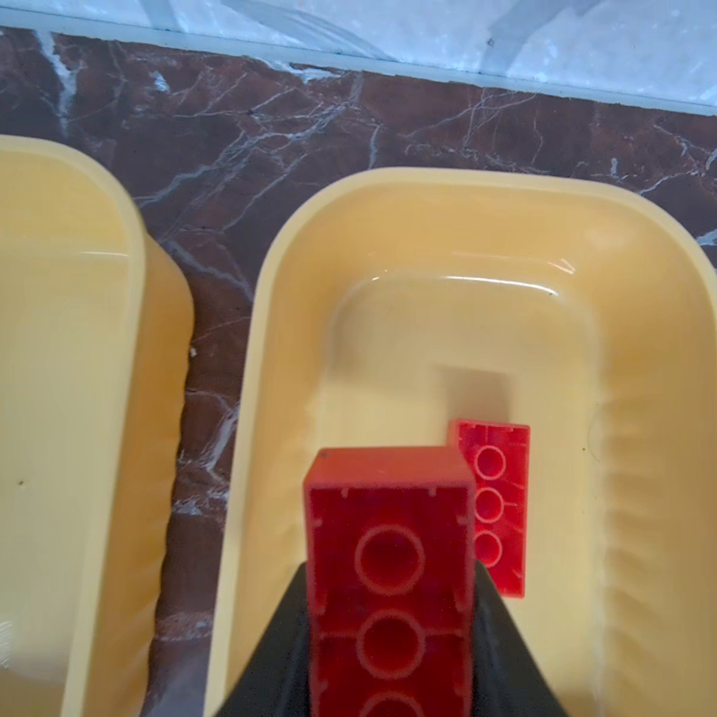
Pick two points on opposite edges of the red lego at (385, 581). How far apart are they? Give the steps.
True size ≈ 2.7 cm
Endpoints: (307, 581), (472, 581)
Apparent size = 472 - 307 = 165 px
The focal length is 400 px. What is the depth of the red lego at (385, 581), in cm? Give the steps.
Depth = focal length * true size / apparent size = 400 * 2.7 / 165 = 6.5 cm
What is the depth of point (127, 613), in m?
0.146
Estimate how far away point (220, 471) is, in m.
0.192
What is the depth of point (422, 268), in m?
0.196
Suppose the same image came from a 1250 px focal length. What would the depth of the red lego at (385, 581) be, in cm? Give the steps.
Depth = focal length * true size / apparent size = 1250 * 2.7 / 165 = 20.5 cm
